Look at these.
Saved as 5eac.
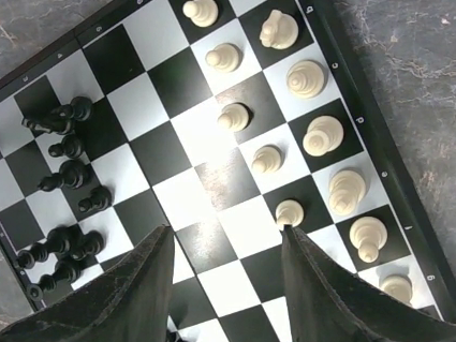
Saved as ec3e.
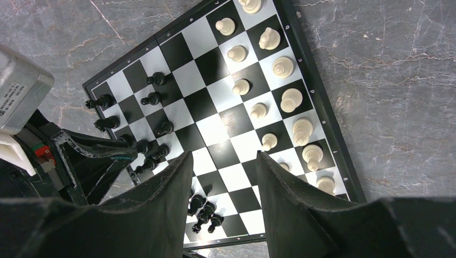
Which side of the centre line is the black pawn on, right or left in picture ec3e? left
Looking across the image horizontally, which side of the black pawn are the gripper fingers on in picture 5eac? right
